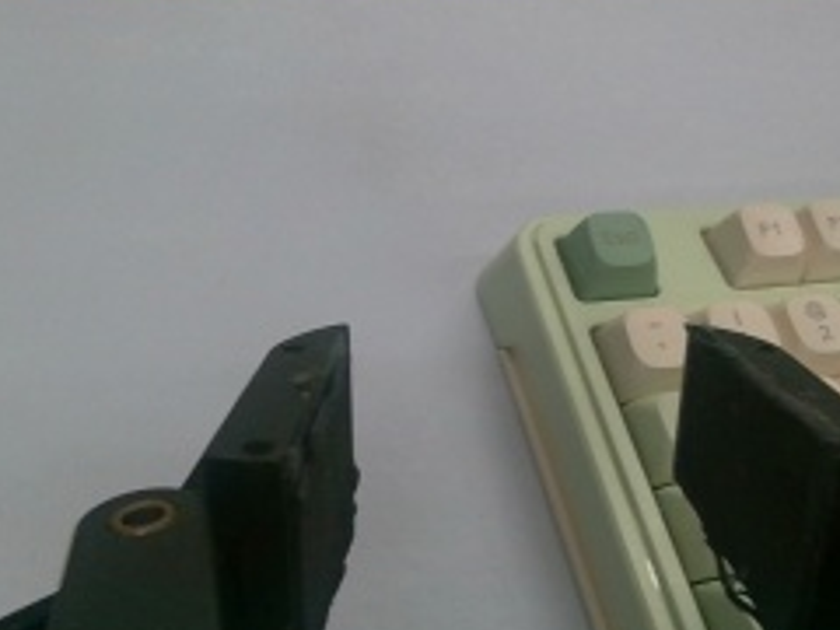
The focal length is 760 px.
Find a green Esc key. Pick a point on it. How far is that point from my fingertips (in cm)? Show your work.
Where the fingertips would meet: pixel (508, 388), depth: about 11.2 cm
Green Esc key: pixel (607, 257), depth: about 16.4 cm
Ahead = object depth - fingertip depth = 16.4 - 11.2 = 5.2 cm
Right of the fingertips: about 2.6 cm
Down from the fingertips: about -2.7 cm
Straight-line distance = sqrt(ahead^2 + right^2 + down^2) = sqrt(5.2^2 + 2.6^2 + (-2.7)^2) = 6.4 cm
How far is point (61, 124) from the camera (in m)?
0.241
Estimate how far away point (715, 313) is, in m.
0.158
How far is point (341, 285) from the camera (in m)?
0.206
